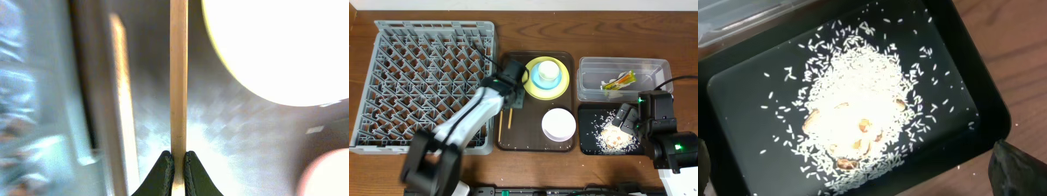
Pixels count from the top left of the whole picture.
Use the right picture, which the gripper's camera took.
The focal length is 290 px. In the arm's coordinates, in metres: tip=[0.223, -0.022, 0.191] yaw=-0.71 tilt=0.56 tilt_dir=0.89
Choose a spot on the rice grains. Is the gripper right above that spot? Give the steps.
Rice grains: at (852, 111)
Going straight down, the gripper lands at: (849, 120)
Error right in the image ≈ 0.004 m
Error up in the image ≈ 0.010 m
Image right, in the arm's axes = (cos(yaw), sin(yaw)) = (cos(-0.71), sin(-0.71)) = (0.758, -0.652)
Image up, in the arm's axes = (-sin(yaw), cos(yaw)) = (0.652, 0.758)
Move = error right · image right + error up · image up = 0.004 · (0.758, -0.652) + 0.010 · (0.652, 0.758) = (0.010, 0.005) m
Goal = tip + move = (0.223, -0.022) + (0.010, 0.005) = (0.233, -0.017) m
Distance to move = √(0.010² + 0.005²) = 0.011 m
Lined up (within 0.02 m)? 0.011 < 0.02, so yes
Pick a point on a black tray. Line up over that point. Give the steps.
Black tray: at (980, 93)
Going straight down, the gripper lands at: (849, 120)
Error right in the image ≈ 0.128 m
Error up in the image ≈ 0.029 m
Image right, in the arm's axes = (cos(yaw), sin(yaw)) = (cos(-0.71), sin(-0.71)) = (0.758, -0.652)
Image up, in the arm's axes = (-sin(yaw), cos(yaw)) = (0.652, 0.758)
Move = error right · image right + error up · image up = 0.128 · (0.758, -0.652) + 0.029 · (0.652, 0.758) = (0.116, -0.061) m
Goal = tip + move = (0.223, -0.022) + (0.116, -0.061) = (0.339, -0.083) m
Distance to move = √(0.116² + (-0.061)²) = 0.131 m
Lined up already (within 0.02 m)? 0.131 ≥ 0.02, so no
